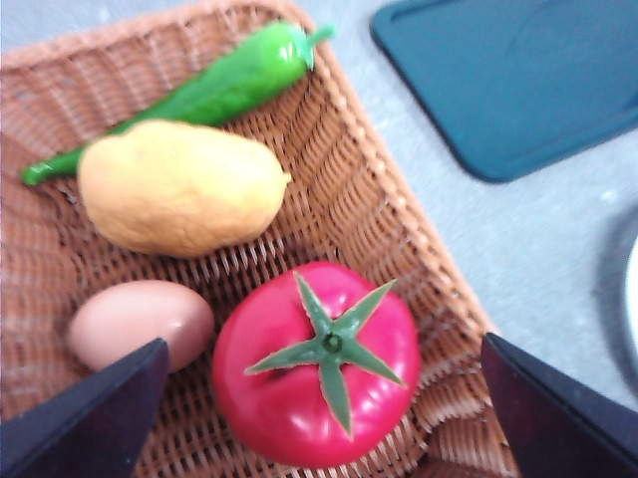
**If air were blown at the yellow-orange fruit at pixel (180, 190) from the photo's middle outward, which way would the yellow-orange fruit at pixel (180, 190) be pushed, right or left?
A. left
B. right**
A.

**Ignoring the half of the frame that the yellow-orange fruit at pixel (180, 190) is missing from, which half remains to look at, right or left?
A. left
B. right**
A.

